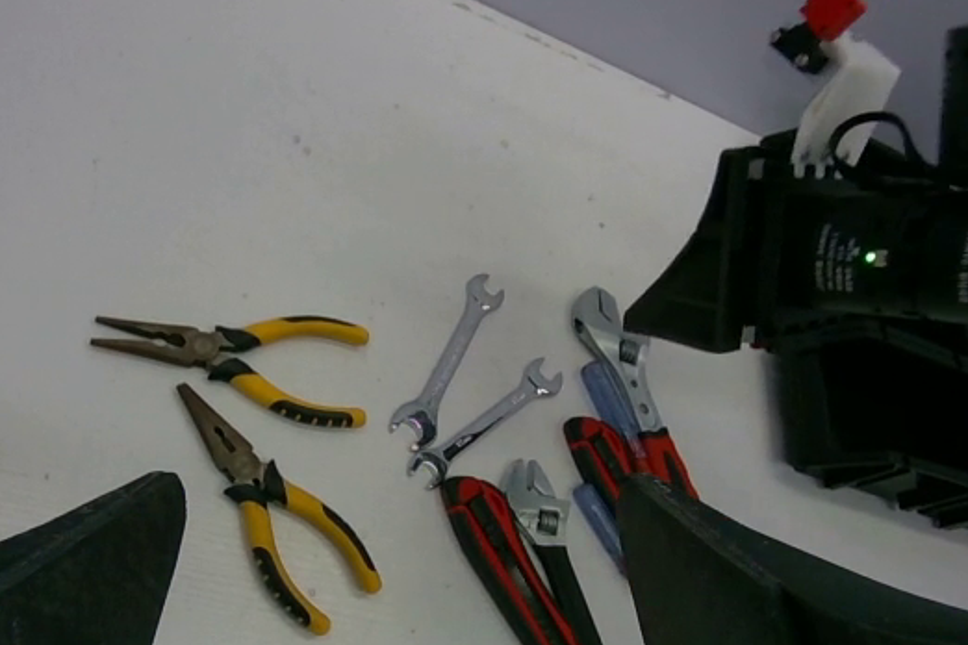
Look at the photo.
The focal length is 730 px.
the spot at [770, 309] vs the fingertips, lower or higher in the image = Higher
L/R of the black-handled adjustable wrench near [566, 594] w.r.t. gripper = Right
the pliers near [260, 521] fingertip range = 27cm
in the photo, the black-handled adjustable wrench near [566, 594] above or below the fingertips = Below
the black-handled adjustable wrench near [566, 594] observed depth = 47cm
